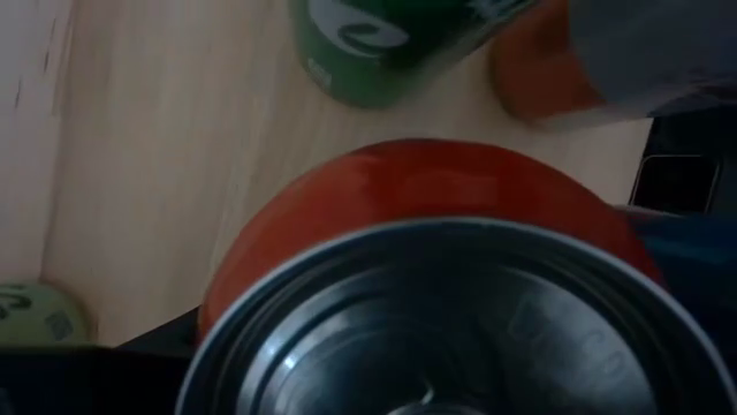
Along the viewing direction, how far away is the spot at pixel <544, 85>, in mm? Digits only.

146

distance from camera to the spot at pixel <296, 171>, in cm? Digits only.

17.2

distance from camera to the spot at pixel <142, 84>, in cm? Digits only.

19.7

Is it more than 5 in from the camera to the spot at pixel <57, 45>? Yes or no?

yes

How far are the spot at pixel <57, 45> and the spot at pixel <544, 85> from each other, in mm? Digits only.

236

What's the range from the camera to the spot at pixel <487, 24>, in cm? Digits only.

7.3

